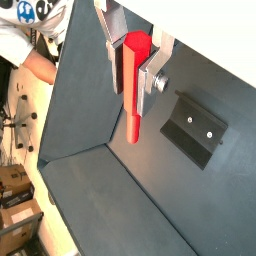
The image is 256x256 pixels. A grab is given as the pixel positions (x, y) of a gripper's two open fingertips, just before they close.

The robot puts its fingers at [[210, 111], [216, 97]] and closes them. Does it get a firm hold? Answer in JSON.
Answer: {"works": false, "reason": "finger_hits_object"}

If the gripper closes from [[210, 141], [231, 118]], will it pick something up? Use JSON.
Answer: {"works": false, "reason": "off_balance"}

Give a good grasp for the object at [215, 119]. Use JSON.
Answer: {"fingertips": [[197, 116], [205, 101]]}

